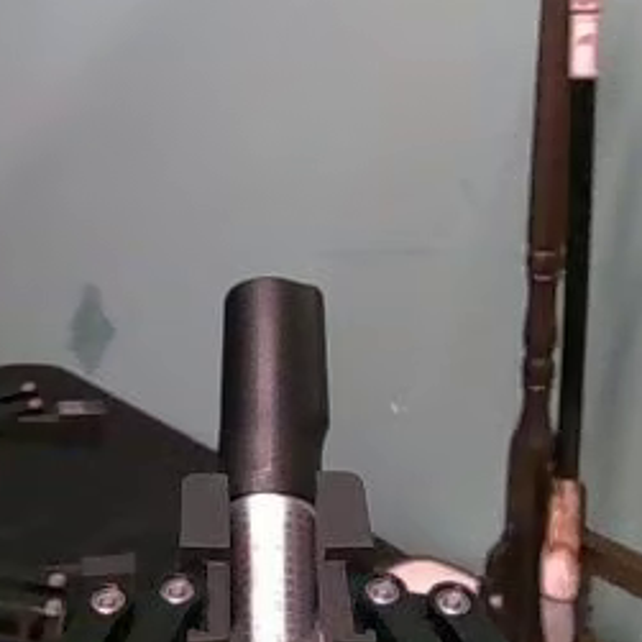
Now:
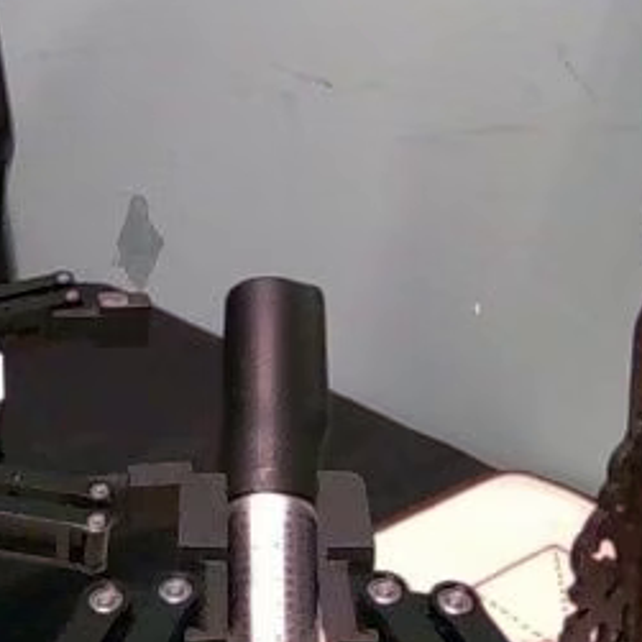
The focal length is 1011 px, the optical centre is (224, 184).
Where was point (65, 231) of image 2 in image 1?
[20, 316]
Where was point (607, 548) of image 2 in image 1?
hidden
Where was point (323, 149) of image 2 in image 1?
[261, 257]
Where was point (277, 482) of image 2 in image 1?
on the gripper
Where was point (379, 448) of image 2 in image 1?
hidden
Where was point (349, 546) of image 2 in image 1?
on the gripper
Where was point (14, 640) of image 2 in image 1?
out of view
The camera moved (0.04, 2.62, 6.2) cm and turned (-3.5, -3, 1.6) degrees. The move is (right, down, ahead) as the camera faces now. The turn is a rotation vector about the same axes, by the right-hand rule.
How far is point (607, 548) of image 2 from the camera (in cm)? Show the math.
In image 1: hidden, so can't triangulate
Depth ≈ 32.0 cm
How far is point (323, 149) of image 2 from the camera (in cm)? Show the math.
In image 1: (261, 257)
Lens distortion: small
Without the rotation = (261, 257) rotated by (3.5, 3, -1.6) degrees = (315, 193)
Parallax in y = 193 − 149 = 44 px
Pixels from centre = 193 − 184 = 9 px
Depth = (focal length × move down − pixels from centre × move ahead) / parallax = (1011 × 2.62 − 9 × 6.2) / 44 = (2648.82 − 55.8) / 44 = 2593.02 / 44 = 58.9 cm
